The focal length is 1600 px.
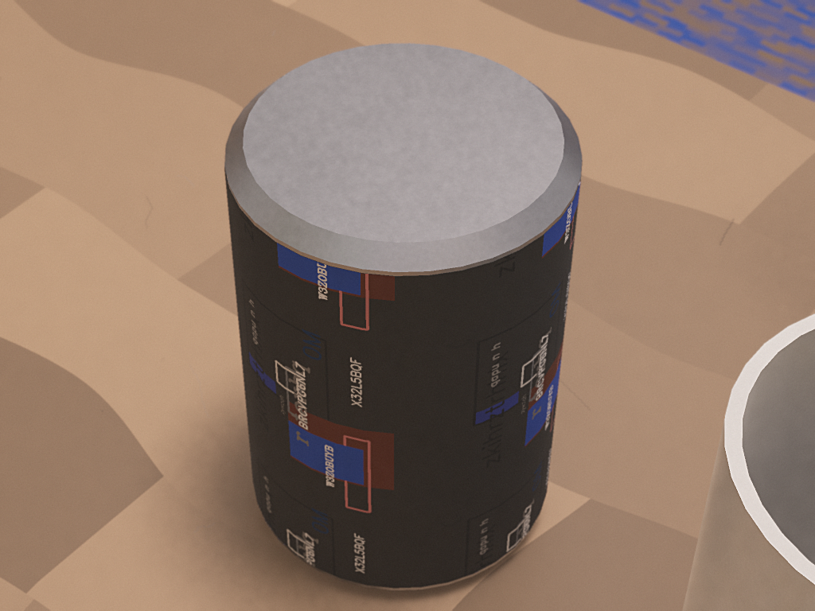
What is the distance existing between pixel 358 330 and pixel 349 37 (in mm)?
247

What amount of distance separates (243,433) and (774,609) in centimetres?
18.5

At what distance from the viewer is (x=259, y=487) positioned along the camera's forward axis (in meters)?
0.385

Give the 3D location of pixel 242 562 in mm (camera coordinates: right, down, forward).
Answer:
(-40, 62, 386)

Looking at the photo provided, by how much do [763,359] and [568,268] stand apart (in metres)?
0.063

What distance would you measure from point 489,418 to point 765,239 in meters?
0.164

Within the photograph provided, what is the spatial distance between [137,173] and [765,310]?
19.3 centimetres

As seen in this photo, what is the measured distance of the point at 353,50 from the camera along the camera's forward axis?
13.79 inches

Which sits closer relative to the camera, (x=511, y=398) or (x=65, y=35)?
(x=511, y=398)

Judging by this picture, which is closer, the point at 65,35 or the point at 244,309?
the point at 244,309

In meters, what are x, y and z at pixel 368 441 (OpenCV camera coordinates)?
(-0.008, 0.029, 0.340)

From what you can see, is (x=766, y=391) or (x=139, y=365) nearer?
(x=766, y=391)

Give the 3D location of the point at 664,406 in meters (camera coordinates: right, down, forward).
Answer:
(0.068, 0.027, 0.424)

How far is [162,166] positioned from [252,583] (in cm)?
16.2

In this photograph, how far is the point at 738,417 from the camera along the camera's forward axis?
0.276 metres

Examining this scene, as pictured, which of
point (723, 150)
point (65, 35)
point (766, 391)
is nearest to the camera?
point (766, 391)

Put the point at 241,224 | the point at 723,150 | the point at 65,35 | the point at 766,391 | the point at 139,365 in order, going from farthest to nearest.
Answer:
the point at 65,35 > the point at 723,150 > the point at 139,365 > the point at 241,224 > the point at 766,391

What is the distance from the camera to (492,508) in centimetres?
36.5

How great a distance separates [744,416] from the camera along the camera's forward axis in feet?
0.935

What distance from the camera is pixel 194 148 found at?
50.1 centimetres

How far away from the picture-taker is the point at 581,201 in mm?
484

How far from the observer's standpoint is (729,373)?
0.433m

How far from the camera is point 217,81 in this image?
526 millimetres
